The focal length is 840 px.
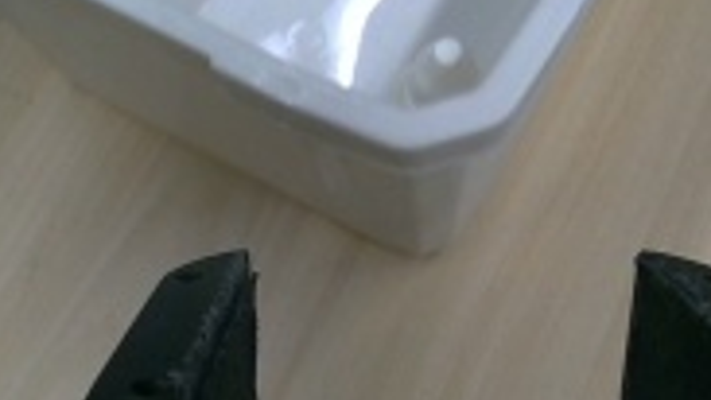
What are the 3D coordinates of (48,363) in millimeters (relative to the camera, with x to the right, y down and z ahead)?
(-100, 54, 273)

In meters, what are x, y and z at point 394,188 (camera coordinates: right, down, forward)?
(0.010, -0.003, 0.211)

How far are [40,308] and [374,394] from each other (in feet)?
0.376

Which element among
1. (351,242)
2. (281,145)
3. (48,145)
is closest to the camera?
(281,145)

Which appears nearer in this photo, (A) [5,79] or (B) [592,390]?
(B) [592,390]

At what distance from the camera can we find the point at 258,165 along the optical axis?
262mm

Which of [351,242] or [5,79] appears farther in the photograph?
[5,79]

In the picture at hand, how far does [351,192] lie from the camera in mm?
232

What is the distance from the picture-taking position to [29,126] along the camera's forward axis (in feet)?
0.983

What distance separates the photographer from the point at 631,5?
29.4cm

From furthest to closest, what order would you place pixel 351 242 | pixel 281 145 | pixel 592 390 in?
1. pixel 351 242
2. pixel 592 390
3. pixel 281 145

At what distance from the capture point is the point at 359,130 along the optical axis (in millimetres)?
150

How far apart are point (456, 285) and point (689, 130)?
93mm

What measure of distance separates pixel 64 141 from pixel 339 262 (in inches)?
4.22

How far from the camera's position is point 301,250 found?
0.277m

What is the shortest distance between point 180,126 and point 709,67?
0.176m

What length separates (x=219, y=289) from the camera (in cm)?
9.4

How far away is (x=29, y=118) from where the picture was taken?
0.301 m

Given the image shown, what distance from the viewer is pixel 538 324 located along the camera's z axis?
10.35 inches

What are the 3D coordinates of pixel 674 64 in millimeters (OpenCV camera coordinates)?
(108, -46, 286)

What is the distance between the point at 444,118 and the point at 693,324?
70mm

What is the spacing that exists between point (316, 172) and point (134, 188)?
0.084 meters
